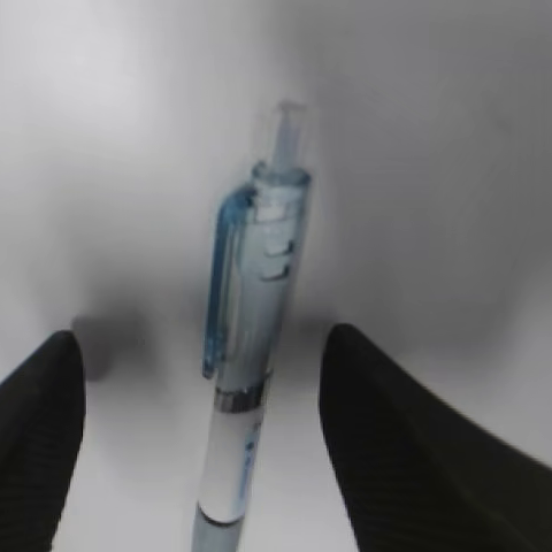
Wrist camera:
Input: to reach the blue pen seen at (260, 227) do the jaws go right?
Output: yes
